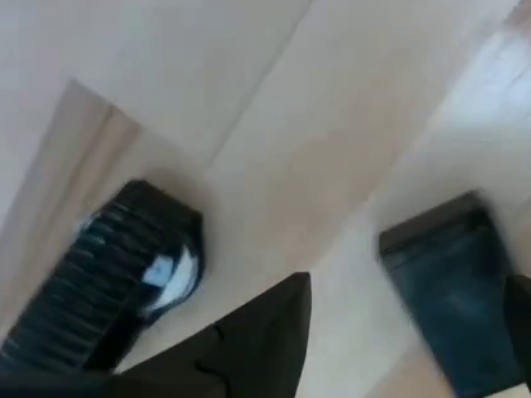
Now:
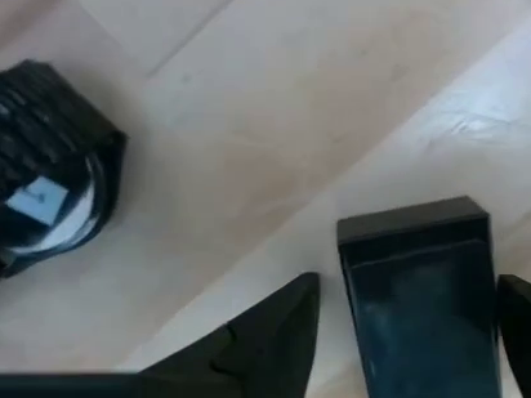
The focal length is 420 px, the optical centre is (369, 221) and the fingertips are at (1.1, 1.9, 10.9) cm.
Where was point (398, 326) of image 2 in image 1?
[442, 306]
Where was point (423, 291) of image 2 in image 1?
[454, 276]
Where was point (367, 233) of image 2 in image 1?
[402, 240]
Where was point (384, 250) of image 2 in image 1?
[416, 250]
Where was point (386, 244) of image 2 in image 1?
[415, 245]
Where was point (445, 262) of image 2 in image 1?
[464, 249]
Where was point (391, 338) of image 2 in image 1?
[438, 317]
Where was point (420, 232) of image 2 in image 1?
[440, 230]
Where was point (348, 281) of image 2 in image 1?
[396, 281]
